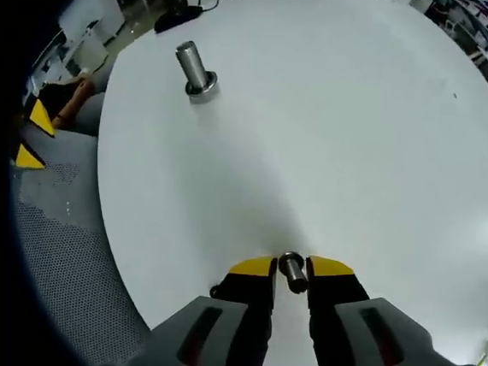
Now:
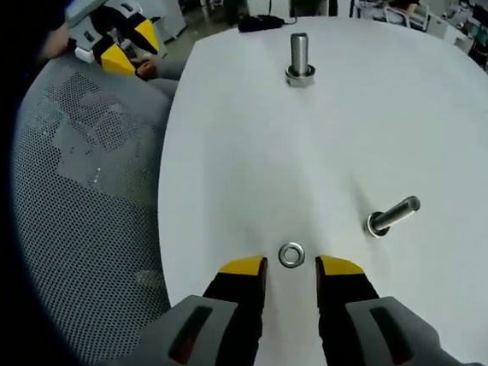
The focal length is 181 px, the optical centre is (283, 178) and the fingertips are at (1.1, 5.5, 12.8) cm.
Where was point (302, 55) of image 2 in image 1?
[196, 66]
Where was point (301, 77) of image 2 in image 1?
[202, 91]
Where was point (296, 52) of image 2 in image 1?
[188, 65]
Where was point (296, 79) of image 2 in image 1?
[197, 96]
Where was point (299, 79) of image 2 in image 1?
[201, 94]
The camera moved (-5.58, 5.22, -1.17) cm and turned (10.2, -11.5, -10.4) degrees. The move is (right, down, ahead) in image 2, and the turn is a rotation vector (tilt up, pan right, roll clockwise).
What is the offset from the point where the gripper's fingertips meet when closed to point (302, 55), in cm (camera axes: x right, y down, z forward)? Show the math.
Same point in image 1: (196, 66)
Lens distortion: noticeable, but triangulation still works here
Without the rotation = (196, 66) rotated by (-10.2, 11.5, 10.4) degrees = (258, 103)
Parallax in y = 103 − 55 = 48 px
Pixels from centre = 103 − 178 = -75 px
Depth = (focal length × move down − pixels from centre × move ahead) / parallax = (181 × 5.22 − (-75) × (-1.17)) / 48 = (944.82 − 87.75) / 48 = 857.07 / 48 = 17.9 cm
Right of the camera ≈ 2.3 cm
Down from the camera ≈ -14.6 cm
Offset = (right, down, depth) − fingertips = (2.3, -14.6, 17.9) − (1.1, 5.5, 12.8) = (1.2, -20.1, 5.1) cm
Between the fingers? no
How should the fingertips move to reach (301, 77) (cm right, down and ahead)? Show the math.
Same point in image 1: (202, 91)
Lens distortion: noticeable, but triangulation still works here
Without the rotation = (202, 91) rotated by (-10.2, 11.5, 10.4) degrees = (258, 123)
Parallax in y = 123 − 77 = 46 px
Pixels from centre = 123 − 178 = -55 px
Depth = (focal length × move down − pixels from centre × move ahead) / parallax = (181 × 5.22 − (-55) × (-1.17)) / 46 = (944.82 − 64.35) / 46 = 880.47 / 46 = 19.1 cm
Right of the camera ≈ 2.1 cm
Down from the camera ≈ -11.9 cm
Offset = (right, down, depth) − fingertips = (2.1, -11.9, 19.1) − (1.1, 5.5, 12.8) = (1.0, -17.4, 6.3) cm
Between the fingers? no
